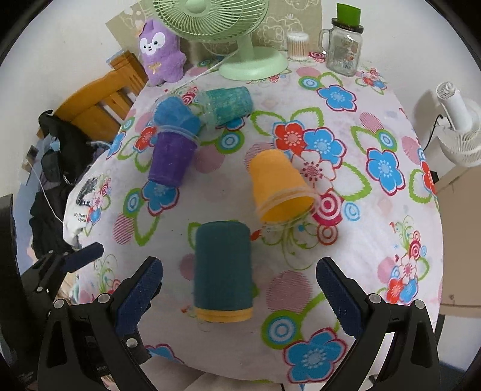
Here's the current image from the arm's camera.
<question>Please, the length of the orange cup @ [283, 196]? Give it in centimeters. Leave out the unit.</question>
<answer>9</answer>
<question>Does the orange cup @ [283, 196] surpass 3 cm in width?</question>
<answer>Yep.</answer>
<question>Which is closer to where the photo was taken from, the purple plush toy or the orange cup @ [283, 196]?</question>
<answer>orange cup</answer>
